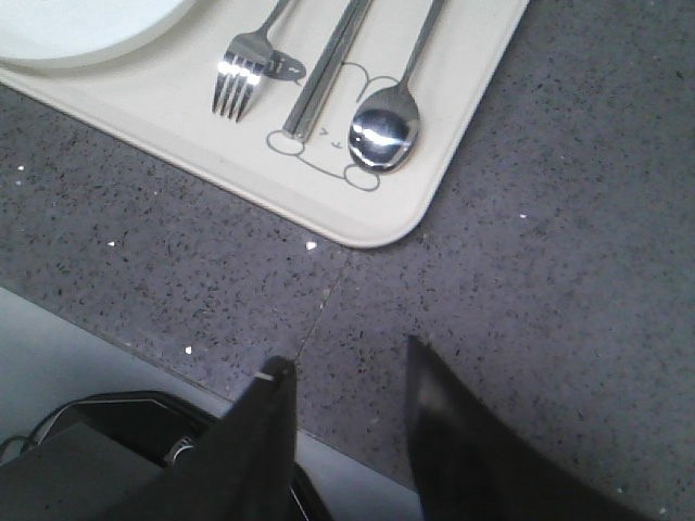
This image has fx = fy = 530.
| the thin shiny metal utensil at (244, 62) in-plane end effector correction (inches; count right and down as positive) | [-2.3, -2.5] |
| end effector to the thin shiny metal utensil at (244, 62) axial (inches) | 8.4 |
